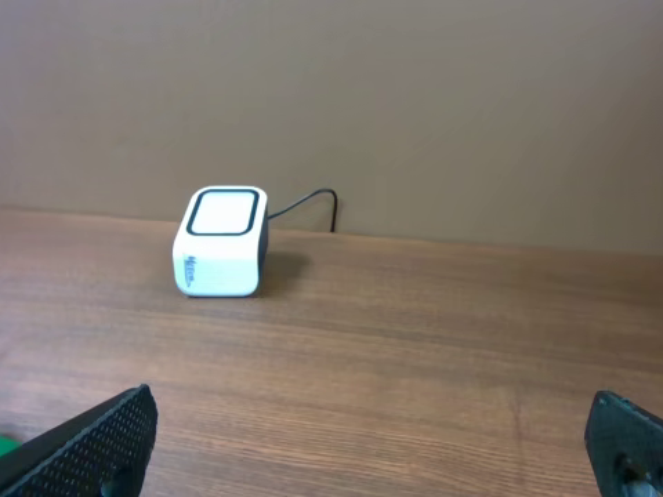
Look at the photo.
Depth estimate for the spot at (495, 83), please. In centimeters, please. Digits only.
52.0
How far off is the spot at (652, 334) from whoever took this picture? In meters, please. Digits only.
0.414
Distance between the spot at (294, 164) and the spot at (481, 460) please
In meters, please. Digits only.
0.443
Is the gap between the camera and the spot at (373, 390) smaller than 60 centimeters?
yes
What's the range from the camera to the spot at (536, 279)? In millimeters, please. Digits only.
517
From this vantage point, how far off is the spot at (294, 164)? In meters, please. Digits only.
0.622
